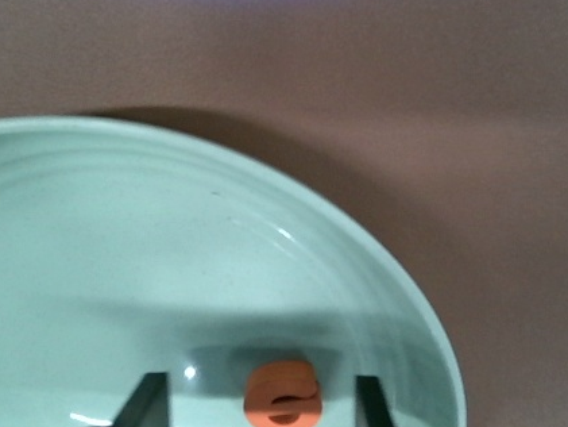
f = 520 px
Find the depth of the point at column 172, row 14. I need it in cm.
The camera is 12.6 centimetres from the point at column 172, row 14.
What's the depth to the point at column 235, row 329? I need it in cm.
It's roughly 16.2 centimetres from the lens.
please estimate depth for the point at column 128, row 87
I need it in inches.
I'd say 5.3 inches.
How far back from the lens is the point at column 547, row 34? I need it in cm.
That's 12.1 centimetres.
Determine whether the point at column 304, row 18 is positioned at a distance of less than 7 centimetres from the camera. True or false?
False.
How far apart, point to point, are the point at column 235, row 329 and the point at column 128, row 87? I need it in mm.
roughly 77 millimetres
